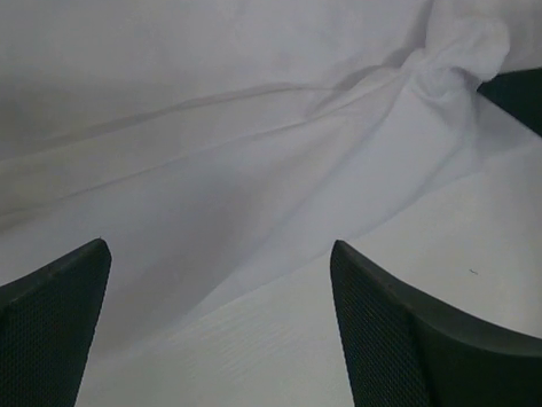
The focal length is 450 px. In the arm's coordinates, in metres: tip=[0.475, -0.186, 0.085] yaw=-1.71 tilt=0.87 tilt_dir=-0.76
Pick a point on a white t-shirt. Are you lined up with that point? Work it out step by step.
White t-shirt: at (212, 67)
Going straight down, the gripper lands at: (137, 208)
Error right in the image ≈ 0.039 m
Error up in the image ≈ 0.063 m
Image right, in the arm's axes = (cos(yaw), sin(yaw)) = (cos(-1.71), sin(-1.71)) = (-0.139, -0.990)
Image up, in the arm's axes = (-sin(yaw), cos(yaw)) = (0.990, -0.139)
Move = error right × image right + error up × image up = 0.039 × (-0.139, -0.990) + 0.063 × (0.990, -0.139) = (0.057, -0.047) m
Target = tip + move = (0.475, -0.186) + (0.057, -0.047) = (0.532, -0.233) m
Distance to move = √(0.057² + (-0.047)²) = 0.074 m
Lined up (within 0.02 m)? 0.074 ≥ 0.02, so no
